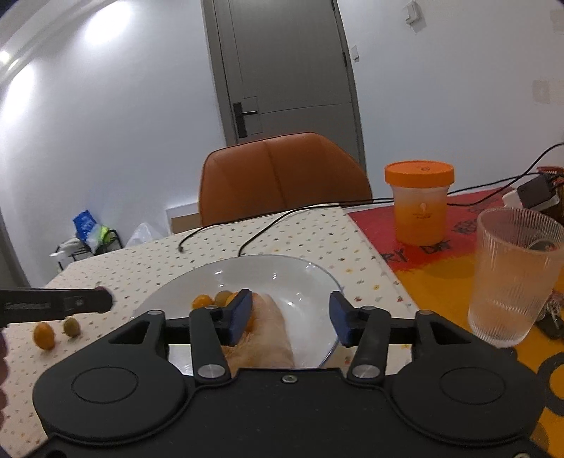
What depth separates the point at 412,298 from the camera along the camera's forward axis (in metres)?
0.247

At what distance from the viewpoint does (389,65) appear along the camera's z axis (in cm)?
100.8

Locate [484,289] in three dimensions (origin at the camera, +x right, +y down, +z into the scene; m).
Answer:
(0.151, 0.043, 0.160)

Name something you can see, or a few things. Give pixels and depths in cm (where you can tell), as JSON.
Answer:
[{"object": "pale wrapped fruit", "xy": [267, 331], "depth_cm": 20.5}, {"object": "plate", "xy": [282, 275], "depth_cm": 28.0}, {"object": "orange-lidded jar", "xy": [419, 204], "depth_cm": 31.4}, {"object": "ribbed glass", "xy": [513, 275]}]

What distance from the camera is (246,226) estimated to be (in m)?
0.516

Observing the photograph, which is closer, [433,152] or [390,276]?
[390,276]

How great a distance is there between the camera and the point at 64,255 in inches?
58.78

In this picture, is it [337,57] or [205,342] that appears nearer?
[205,342]

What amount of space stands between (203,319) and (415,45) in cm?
114.6

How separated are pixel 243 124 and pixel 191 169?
0.450 meters

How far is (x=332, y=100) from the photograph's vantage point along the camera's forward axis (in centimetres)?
154.0

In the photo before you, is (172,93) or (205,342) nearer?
(205,342)

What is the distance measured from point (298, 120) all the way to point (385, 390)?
170.1cm

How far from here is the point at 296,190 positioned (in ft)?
2.380

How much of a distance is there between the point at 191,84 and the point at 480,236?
1.763 m

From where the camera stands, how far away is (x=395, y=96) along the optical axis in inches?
42.05

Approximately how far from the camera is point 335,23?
4.371ft

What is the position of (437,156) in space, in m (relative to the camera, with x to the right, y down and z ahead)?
(0.583, -0.303, 0.887)
